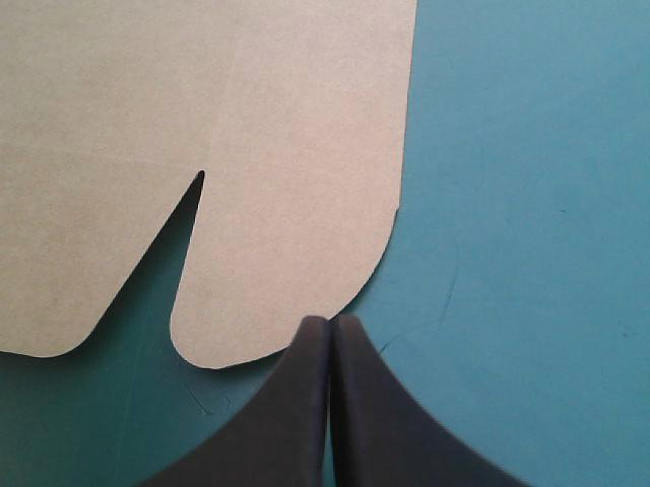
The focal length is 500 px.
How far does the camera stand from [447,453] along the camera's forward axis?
6.8 centimetres

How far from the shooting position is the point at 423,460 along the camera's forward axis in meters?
0.07

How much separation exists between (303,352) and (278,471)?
0.120 ft

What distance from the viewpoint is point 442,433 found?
2.91 inches

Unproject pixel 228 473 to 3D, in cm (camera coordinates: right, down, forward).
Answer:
(-1.1, 3.0, 6.1)

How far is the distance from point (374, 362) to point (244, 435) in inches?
1.28

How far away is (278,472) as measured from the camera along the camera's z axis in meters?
0.06

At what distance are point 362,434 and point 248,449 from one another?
16 mm

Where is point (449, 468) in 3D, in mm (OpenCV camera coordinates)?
(16, 31, 63)

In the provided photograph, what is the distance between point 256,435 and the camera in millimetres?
71

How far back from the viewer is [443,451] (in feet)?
0.22

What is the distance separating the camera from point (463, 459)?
6.6 centimetres

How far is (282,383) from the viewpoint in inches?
3.43

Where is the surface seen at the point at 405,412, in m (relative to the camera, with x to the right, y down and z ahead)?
(0.013, 0.030, 0.079)

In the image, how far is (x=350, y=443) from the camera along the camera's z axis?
7.2 centimetres
